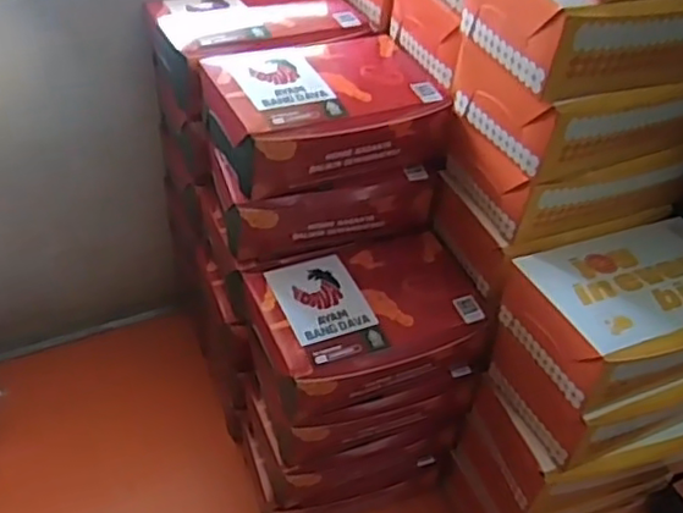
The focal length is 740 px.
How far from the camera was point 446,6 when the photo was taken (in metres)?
0.573

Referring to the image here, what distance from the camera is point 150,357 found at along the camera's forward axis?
84.1 centimetres

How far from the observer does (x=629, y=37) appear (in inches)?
22.74

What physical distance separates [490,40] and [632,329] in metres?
0.221

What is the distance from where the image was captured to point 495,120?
1.768ft

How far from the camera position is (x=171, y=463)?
2.674 feet

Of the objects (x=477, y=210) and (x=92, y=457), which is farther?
(x=92, y=457)

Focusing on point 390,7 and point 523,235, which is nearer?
point 523,235

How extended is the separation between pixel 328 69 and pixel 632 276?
0.289m

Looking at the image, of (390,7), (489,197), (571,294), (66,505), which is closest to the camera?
(571,294)

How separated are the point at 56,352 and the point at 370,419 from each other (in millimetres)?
408

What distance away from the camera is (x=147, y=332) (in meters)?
0.844

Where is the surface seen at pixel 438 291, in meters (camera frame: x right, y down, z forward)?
(0.080, 0.029, 0.606)

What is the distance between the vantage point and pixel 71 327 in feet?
3.123

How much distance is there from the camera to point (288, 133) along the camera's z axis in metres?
0.539

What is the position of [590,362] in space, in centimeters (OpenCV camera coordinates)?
(16.9, 7.2, 49.1)

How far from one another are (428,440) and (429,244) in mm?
174

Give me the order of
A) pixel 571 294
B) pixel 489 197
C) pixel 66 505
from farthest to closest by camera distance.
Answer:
1. pixel 66 505
2. pixel 489 197
3. pixel 571 294

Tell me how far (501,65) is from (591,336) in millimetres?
196

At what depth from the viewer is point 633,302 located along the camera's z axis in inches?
20.35

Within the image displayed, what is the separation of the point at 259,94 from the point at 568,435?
34.5 cm

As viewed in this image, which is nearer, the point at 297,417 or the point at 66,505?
the point at 297,417

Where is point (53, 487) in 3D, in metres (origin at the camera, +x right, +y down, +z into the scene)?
(-0.305, 0.246, 0.789)
